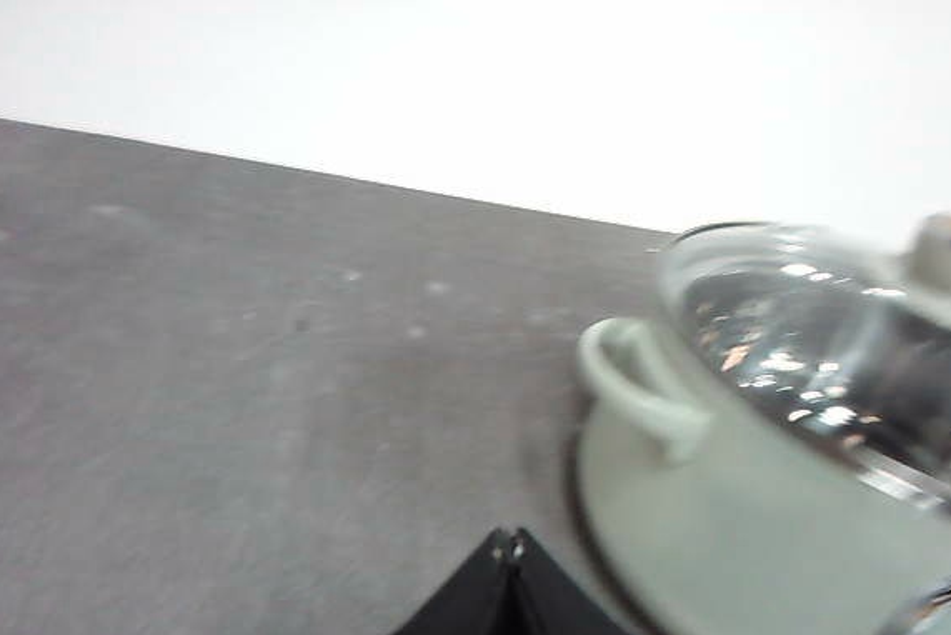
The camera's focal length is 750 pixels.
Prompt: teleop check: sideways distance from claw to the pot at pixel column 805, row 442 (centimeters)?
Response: 10.4 centimeters to the right.

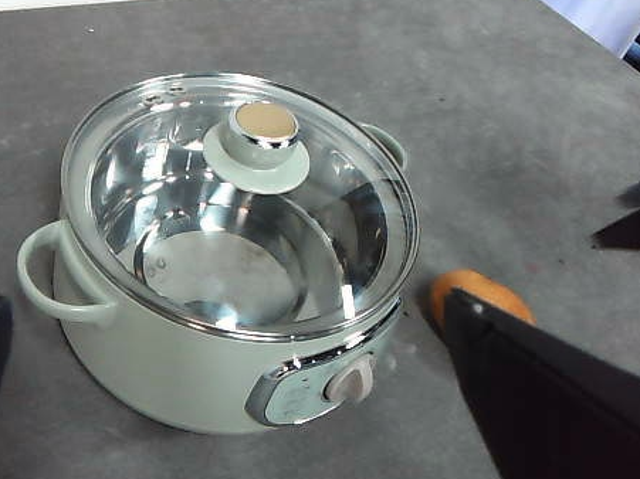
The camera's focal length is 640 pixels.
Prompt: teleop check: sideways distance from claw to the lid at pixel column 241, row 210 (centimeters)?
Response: 1.1 centimeters to the right.

